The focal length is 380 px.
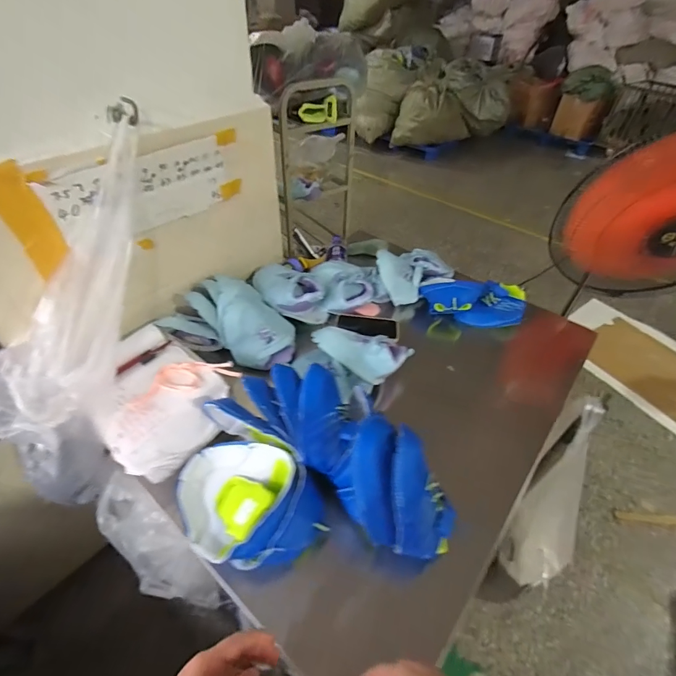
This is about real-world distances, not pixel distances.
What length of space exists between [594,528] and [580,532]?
0.166 ft

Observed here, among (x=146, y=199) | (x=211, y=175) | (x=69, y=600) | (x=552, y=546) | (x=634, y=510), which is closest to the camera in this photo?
(x=146, y=199)

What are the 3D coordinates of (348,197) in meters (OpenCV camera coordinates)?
(0.042, -0.581, 1.558)

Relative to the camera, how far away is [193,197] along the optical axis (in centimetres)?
79.4

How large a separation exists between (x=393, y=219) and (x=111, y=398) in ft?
8.198

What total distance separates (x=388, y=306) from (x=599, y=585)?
1.186 m

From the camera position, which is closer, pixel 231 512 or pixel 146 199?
pixel 231 512

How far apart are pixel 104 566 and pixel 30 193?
1.183m

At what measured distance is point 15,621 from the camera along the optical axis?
107.9 cm

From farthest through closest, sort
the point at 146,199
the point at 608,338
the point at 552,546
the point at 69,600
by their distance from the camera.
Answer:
the point at 608,338 > the point at 69,600 > the point at 552,546 > the point at 146,199

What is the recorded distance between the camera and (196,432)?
26.69 inches

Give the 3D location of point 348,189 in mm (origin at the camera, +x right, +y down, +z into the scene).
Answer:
(44, -602, 1528)

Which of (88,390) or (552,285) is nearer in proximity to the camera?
(88,390)

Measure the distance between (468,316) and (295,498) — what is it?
0.674 metres

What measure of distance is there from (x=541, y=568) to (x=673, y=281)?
2.858ft

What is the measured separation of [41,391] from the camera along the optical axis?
62.9cm

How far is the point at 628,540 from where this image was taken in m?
1.382

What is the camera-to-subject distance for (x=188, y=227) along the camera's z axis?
0.821 meters

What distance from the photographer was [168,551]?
2.688 ft

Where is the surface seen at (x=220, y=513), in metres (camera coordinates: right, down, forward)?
(-0.186, 0.279, 0.600)

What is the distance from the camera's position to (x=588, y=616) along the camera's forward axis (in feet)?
3.978

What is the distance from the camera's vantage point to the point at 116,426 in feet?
2.136

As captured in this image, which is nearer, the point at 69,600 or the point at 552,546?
the point at 552,546
